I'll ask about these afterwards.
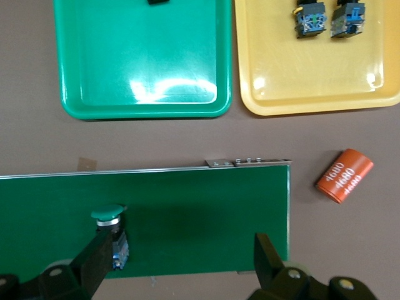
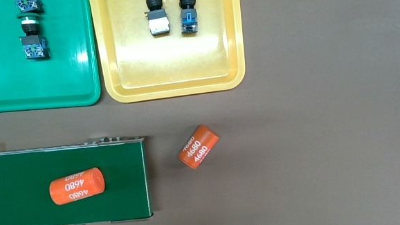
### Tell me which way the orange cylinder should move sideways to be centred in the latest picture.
right

